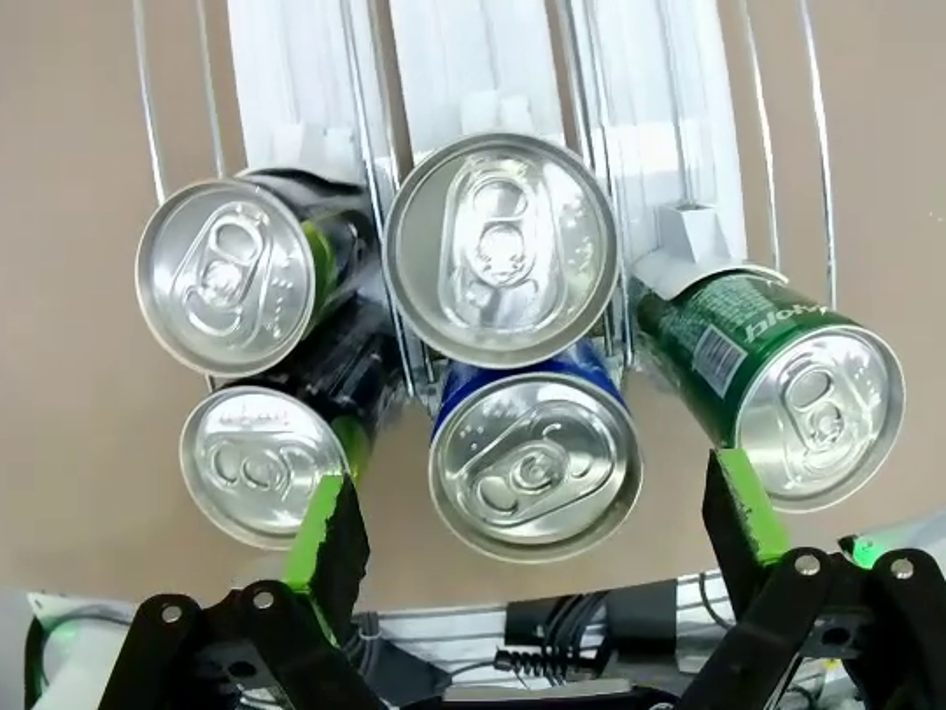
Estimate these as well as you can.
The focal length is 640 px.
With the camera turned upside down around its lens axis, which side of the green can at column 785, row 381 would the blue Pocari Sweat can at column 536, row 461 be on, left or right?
right
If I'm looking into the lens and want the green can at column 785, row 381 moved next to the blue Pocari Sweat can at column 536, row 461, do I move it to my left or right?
right
